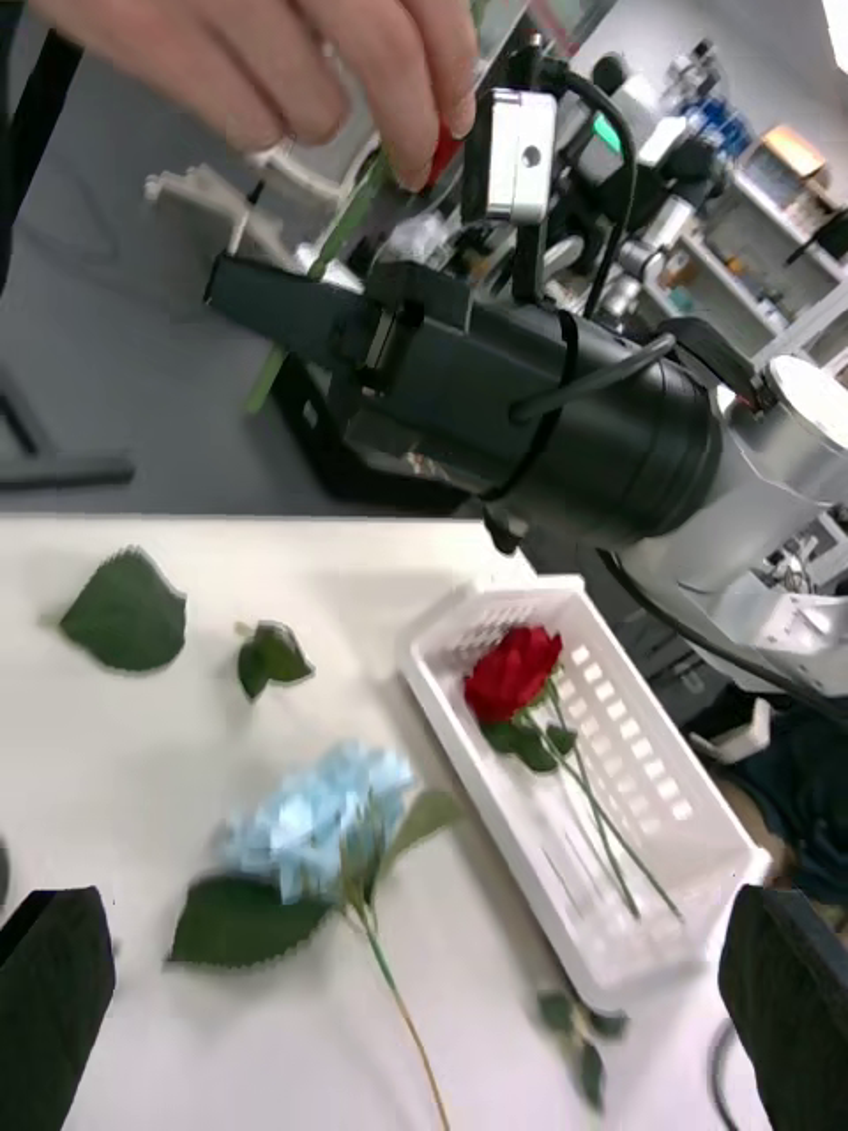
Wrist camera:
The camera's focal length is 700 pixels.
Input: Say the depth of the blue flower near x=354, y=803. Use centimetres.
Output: It's about 46.1 centimetres away.
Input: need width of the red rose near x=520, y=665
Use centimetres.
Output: Best guess: 6.2 centimetres.
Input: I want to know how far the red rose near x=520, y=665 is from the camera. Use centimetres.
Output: 70.2 centimetres.
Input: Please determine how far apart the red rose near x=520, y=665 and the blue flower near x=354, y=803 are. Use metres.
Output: Roughly 0.287 metres.
